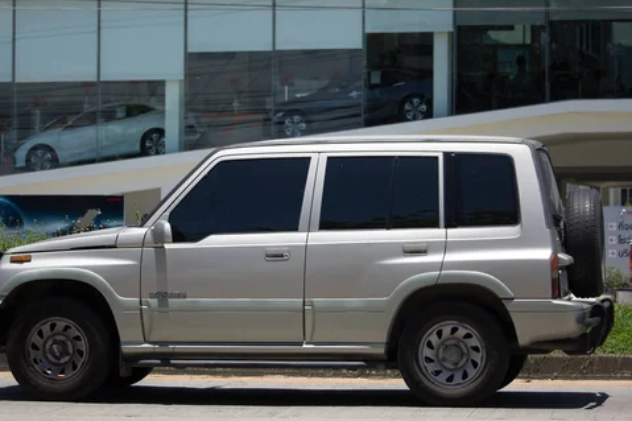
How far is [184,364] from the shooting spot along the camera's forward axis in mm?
9627

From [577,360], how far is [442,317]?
2931mm

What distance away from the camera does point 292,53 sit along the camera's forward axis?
99.0 feet

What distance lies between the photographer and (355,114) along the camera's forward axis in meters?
30.1

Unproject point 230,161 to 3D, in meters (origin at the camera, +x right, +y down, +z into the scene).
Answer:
(-0.69, -0.39, 9.79)

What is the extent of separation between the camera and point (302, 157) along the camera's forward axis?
9738mm

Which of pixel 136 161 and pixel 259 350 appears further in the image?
pixel 136 161

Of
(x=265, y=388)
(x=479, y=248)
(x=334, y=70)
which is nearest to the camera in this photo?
(x=479, y=248)

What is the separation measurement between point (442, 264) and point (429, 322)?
1.55ft

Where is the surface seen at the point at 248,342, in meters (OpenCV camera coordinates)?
(-0.52, 1.03, 9.47)

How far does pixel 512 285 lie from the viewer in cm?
916

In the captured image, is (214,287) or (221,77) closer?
(214,287)

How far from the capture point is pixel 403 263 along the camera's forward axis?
930 cm

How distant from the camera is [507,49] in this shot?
98.1 ft

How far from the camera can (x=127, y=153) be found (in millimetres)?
31099

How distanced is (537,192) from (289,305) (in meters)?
2.08

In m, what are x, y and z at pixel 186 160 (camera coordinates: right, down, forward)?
(-3.24, -1.26, 30.51)

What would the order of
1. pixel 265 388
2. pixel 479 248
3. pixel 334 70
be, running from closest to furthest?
pixel 479 248
pixel 265 388
pixel 334 70

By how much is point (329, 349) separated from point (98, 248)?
6.63ft

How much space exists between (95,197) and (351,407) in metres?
21.8

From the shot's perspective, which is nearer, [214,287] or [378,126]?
[214,287]

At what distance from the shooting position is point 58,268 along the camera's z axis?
9642 millimetres

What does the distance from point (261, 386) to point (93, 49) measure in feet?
68.8
